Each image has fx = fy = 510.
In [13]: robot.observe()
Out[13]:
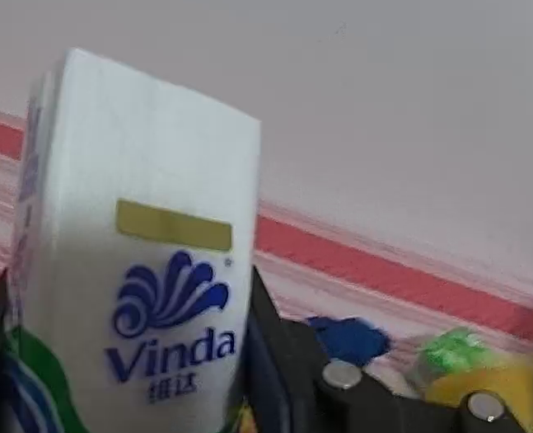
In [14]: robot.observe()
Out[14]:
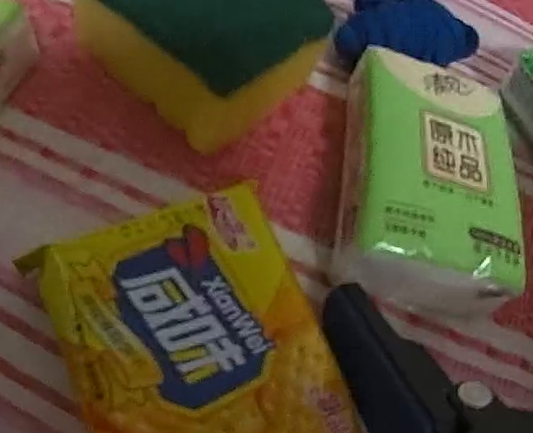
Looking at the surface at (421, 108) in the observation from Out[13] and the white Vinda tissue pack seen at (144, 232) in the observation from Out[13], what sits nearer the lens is the white Vinda tissue pack seen at (144, 232) in the observation from Out[13].
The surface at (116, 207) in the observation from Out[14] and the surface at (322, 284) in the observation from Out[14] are 3 inches apart.
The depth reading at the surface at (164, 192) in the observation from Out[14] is 6 inches.
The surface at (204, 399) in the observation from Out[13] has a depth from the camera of 4 inches.
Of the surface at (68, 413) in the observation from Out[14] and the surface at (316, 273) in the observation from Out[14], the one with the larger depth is the surface at (316, 273) in the observation from Out[14].
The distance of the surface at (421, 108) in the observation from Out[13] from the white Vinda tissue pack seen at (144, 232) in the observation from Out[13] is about 14 inches.
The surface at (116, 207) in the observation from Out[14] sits 6 inches from the camera.
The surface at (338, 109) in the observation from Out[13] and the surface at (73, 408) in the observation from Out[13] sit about 14 inches from each other.
